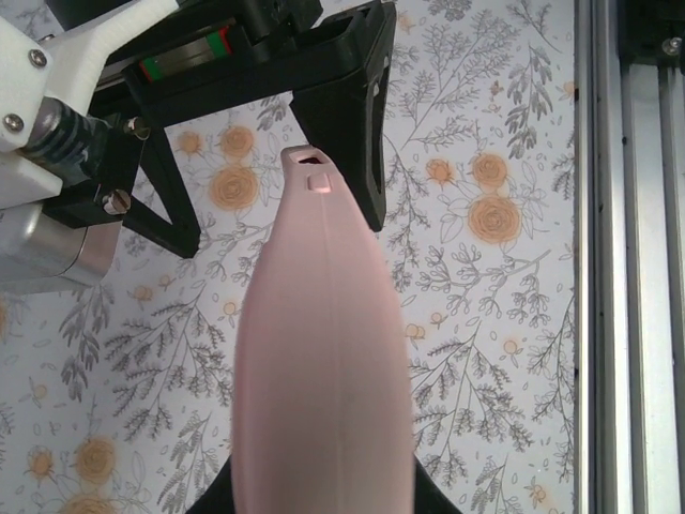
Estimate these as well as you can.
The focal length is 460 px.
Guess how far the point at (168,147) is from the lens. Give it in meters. 0.217m
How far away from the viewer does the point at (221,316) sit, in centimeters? 33.7cm
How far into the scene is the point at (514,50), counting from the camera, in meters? 0.401m
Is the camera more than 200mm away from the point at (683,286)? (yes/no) yes
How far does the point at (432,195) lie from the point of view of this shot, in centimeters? 36.5cm
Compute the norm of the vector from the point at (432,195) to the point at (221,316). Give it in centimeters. 18.6cm
